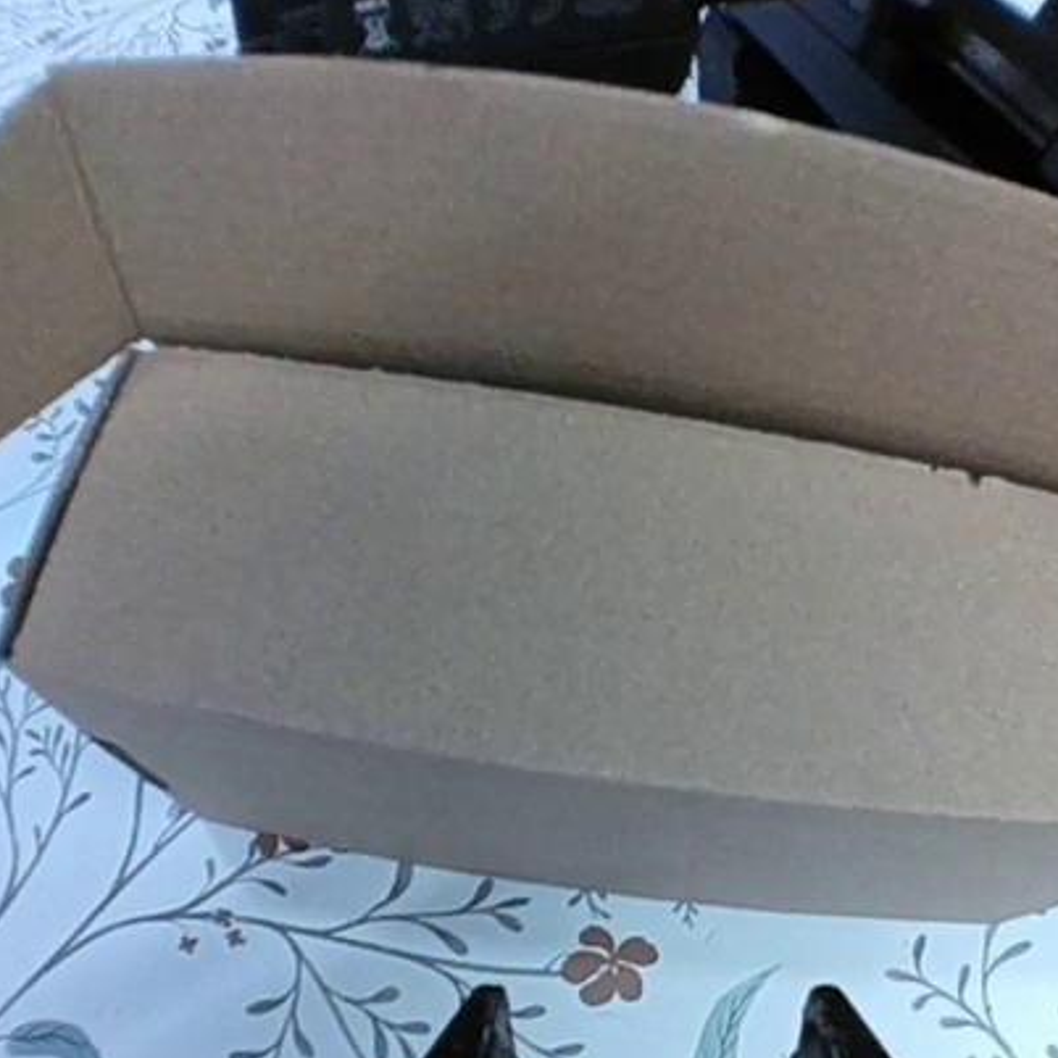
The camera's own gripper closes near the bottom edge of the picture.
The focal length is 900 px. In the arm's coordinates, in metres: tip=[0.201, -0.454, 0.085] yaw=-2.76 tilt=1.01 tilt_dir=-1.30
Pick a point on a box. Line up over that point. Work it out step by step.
Box: pixel (772, 535)
Where the gripper would land: (582, 1049)
Error right in the image: about 0.012 m
Error up in the image: about 0.060 m
Image right, in the arm's axes = (cos(yaw), sin(yaw)) = (cos(-2.76), sin(-2.76)) = (-0.928, -0.372)
Image up, in the arm's axes = (-sin(yaw), cos(yaw)) = (0.372, -0.928)
Move = error right * image right + error up * image up = 0.012 * (-0.928, -0.372) + 0.060 * (0.372, -0.928) = (0.011, -0.060) m
Goal = tip + move = (0.201, -0.454) + (0.011, -0.060) = (0.212, -0.514) m
Distance to move = sqrt(0.011^2 + (-0.060)^2) = 0.061 m
Already lined up (within 0.02 m)? 0.061 >= 0.02, so no
